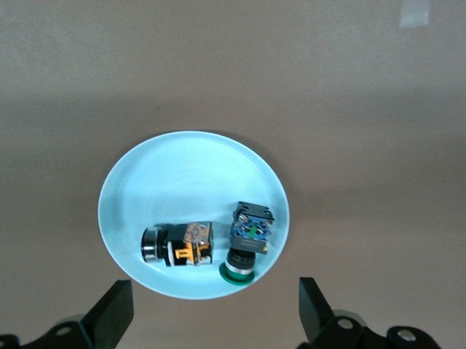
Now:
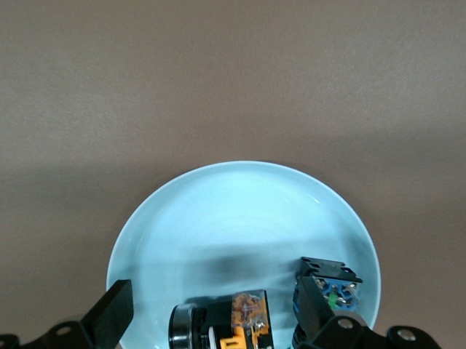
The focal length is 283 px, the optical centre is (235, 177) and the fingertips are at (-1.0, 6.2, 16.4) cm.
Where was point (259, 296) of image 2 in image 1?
[206, 225]
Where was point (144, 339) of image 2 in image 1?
[124, 248]
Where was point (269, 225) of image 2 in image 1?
[216, 177]
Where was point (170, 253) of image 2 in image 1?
[144, 191]
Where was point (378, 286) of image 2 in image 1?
[287, 224]
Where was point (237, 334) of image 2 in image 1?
[187, 247]
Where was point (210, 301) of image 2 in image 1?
[172, 226]
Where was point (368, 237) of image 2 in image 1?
[283, 191]
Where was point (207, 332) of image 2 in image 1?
[166, 244]
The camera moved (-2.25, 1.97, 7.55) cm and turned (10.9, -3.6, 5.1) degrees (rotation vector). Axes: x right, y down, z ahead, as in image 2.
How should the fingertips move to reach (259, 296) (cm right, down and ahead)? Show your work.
In image 1: (206, 225)
Lens distortion: small
Corrected for the turn = (206, 225) rotated by (-10.9, 3.6, -5.1) degrees = (230, 284)
Parallax in x = 230 - 259 = -29 px
Pixels from centre = 230 - 235 = -5 px
Depth = (focal length * move right - pixels from centre * move ahead) / parallax = (283 * (-2.25) - (-5) * 7.55) / (-29) = (-636.75 - (-37.75)) / (-29) = -599 / (-29) = 20.7 cm
Right of the camera = (x - centre x) * depth / focal length = (259 - 235) * 20.7 / 283 = 1.8 cm
Down from the camera = (y - centre y) * depth / focal length = (296 - 177) * 20.7 / 283 = 8.7 cm
Offset = (right, down, depth) - fingertips = (1.8, 8.7, 20.7) - (-1.0, 6.2, 16.4) = (2.8, 2.5, 4.3) cm
Would closing now pinch that exact spot? no
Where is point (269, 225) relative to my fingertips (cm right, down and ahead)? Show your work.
In image 1: (216, 177)
Lens distortion: small
Corrected for the turn = (216, 177) rotated by (-10.9, 3.6, -5.1) degrees = (236, 232)
Parallax in x = 236 - 269 = -33 px
Pixels from centre = 236 - 235 = 1 px
Depth = (focal length * move right - pixels from centre * move ahead) / parallax = (283 * (-2.25) - 1 * 7.55) / (-33) = (-636.75 - 7.55) / (-33) = -644.3 / (-33) = 19.5 cm
Right of the camera = (x - centre x) * depth / focal length = (269 - 235) * 19.5 / 283 = 2.3 cm
Down from the camera = (y - centre y) * depth / focal length = (225 - 177) * 19.5 / 283 = 3.3 cm
Offset = (right, down, depth) - fingertips = (2.3, 3.3, 19.5) - (-1.0, 6.2, 16.4) = (3.3, -2.9, 3.1) cm
Would closing now pinch that exact spot? no
